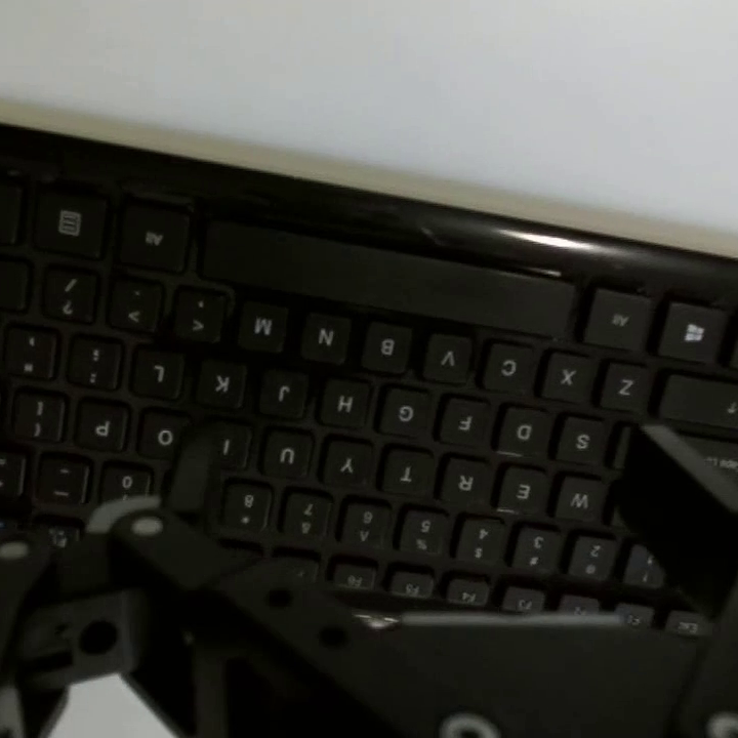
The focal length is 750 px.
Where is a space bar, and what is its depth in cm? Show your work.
Location: (257, 257)
Endpoints: (205, 248), (569, 312)
Span in pixels = sqrt((569 - 205)^2 + (312 - 248)^2) = 370 px
Real span: about 11.0 cm
Distance from the camera = focal length * real span / span in pixels = 750 * 11.0 / 370 = 22.3 cm
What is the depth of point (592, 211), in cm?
23.4
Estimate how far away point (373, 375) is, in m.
0.229
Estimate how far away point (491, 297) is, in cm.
22.3
